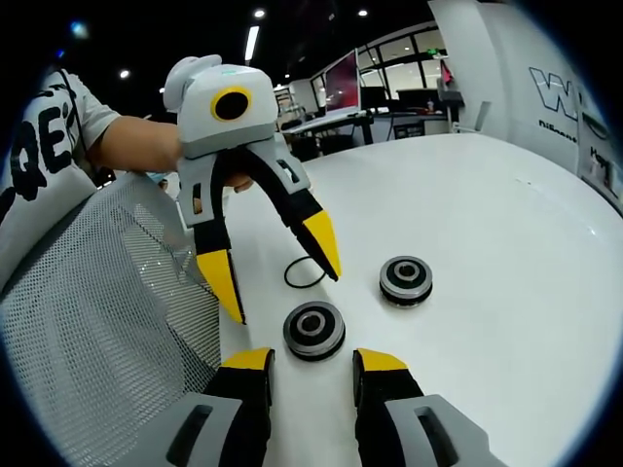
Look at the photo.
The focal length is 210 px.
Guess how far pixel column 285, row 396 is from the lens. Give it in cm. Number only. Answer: 11.0
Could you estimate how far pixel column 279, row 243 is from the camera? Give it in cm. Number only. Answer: 25.4
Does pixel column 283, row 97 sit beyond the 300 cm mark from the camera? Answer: Yep
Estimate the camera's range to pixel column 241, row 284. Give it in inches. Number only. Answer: 8.2
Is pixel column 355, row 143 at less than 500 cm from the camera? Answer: Yep
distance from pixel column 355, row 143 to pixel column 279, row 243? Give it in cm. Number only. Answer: 237.1
